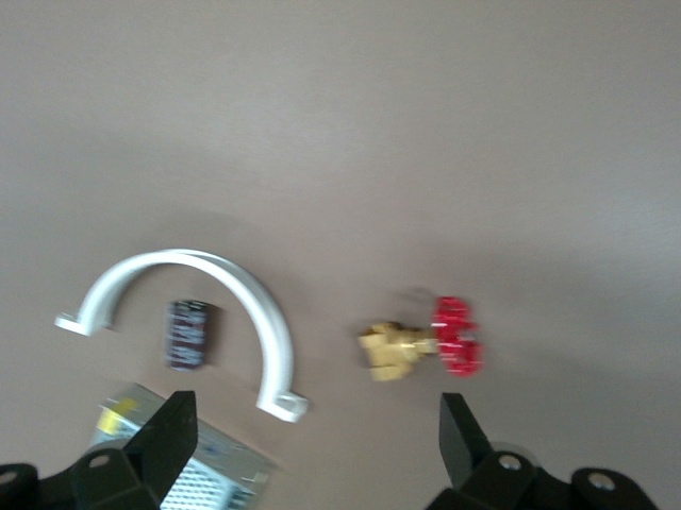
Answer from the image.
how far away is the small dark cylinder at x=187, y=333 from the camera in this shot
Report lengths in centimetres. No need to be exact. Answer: 30
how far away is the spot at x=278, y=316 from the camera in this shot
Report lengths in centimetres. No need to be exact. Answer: 31
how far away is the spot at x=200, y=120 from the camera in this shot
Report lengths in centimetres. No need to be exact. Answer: 30
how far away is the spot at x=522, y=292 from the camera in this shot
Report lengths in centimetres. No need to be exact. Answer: 28
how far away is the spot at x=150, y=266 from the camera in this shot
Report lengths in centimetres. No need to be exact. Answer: 32
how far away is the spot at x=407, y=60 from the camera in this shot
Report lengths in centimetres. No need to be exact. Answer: 27
